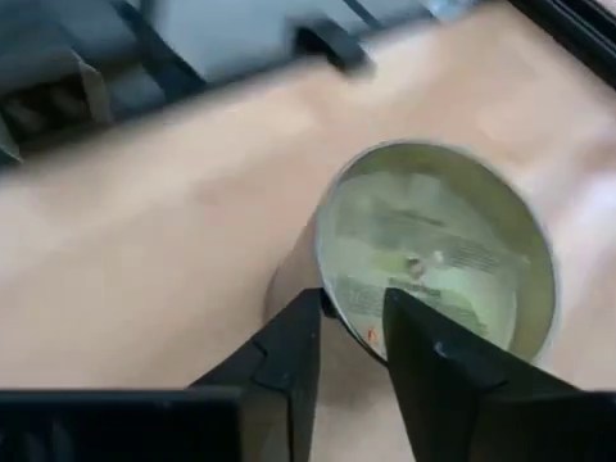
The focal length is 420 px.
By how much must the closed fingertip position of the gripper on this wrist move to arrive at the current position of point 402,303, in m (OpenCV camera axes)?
(0.011, -0.003, -0.015)

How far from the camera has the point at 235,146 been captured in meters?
0.20

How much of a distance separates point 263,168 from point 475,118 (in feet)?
0.46

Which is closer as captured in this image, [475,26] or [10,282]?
[10,282]

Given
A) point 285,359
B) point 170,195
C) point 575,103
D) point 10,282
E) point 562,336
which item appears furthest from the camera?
point 575,103

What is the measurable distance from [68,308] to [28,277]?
0.061ft

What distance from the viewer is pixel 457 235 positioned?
0.13 m

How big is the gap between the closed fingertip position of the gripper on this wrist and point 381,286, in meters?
0.02

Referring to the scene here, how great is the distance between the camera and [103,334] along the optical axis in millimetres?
147

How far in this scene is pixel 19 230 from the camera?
15.4 centimetres

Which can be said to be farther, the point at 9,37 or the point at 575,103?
the point at 575,103

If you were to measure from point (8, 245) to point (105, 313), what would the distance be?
0.145ft

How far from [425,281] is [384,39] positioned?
19.1 cm

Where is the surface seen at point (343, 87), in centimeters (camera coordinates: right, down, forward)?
(2.0, -8.0, 23.2)

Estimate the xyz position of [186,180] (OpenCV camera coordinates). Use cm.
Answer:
(-5.3, -2.2, 18.1)

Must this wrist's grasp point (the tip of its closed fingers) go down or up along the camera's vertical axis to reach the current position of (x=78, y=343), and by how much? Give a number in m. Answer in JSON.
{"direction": "down", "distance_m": 0.020}

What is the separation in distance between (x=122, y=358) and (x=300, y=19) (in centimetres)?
20.8

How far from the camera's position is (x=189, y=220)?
0.570 ft

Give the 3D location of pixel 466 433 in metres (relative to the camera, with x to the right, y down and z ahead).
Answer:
(0.023, 0.030, 0.061)

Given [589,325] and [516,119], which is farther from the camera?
[516,119]

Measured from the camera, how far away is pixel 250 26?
0.23m

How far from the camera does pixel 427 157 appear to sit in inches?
5.32

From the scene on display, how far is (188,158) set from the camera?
18.6 cm

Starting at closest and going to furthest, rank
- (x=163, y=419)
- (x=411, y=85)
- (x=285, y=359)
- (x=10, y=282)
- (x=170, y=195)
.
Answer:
(x=163, y=419)
(x=285, y=359)
(x=10, y=282)
(x=170, y=195)
(x=411, y=85)

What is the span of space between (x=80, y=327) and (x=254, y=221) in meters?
0.08

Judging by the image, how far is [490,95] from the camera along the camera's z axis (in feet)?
0.86

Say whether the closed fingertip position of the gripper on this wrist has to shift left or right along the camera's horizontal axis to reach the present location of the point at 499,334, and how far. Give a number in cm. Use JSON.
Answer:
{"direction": "right", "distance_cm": 4.6}
